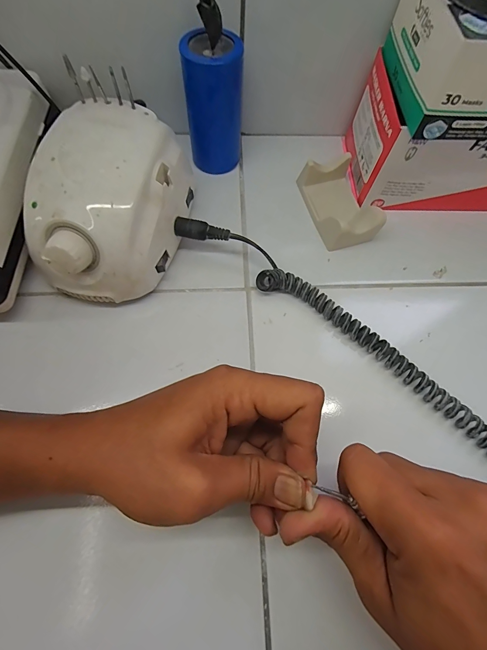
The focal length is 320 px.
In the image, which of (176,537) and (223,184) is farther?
(223,184)

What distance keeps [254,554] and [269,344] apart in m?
0.145

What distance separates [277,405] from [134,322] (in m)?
0.165

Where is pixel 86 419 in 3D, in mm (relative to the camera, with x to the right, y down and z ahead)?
(-89, 53, 181)

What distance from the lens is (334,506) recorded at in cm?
16.7

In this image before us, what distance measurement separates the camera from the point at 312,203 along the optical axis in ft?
1.028

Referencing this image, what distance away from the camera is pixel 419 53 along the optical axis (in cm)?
21.8

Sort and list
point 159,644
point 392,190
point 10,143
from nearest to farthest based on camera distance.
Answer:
point 159,644
point 10,143
point 392,190

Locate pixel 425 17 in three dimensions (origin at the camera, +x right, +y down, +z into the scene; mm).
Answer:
(121, -204, 212)

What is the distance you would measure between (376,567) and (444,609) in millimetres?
32

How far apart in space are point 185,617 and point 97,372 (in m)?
0.195

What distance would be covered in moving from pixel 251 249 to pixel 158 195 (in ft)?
0.317

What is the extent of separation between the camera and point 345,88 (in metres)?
0.315

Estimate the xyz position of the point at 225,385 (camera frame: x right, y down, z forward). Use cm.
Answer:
(-1.0, 3.3, 17.2)

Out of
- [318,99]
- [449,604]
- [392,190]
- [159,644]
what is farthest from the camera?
[318,99]

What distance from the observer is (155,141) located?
23.7cm

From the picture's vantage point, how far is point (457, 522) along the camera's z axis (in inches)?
5.48

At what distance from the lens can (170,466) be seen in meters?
0.153

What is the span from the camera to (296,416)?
0.167 metres

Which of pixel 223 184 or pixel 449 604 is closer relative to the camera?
pixel 449 604

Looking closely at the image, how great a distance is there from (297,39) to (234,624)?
1.455ft

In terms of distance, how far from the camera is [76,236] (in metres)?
0.215

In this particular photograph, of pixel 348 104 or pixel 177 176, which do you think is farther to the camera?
pixel 348 104
